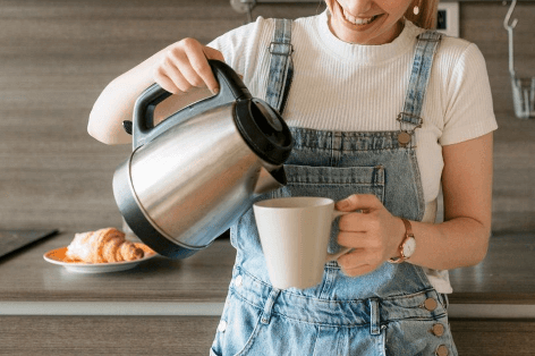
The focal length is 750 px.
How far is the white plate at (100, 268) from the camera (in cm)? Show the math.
Edges: (44, 254), (158, 257)
Actual size: about 21.5 cm
Apparent size = sqrt((158 - 44)^2 + (257 - 254)^2) = 114 px
Depth = focal length * actual size / apparent size = 750 * 21.5 / 114 = 141.4 cm
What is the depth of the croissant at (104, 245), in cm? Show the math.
Edges: (65, 255), (153, 251)
Actual size: about 17.1 cm
Apparent size = sqrt((153 - 65)^2 + (255 - 251)^2) = 88 px
Depth = focal length * actual size / apparent size = 750 * 17.1 / 88 = 145.7 cm
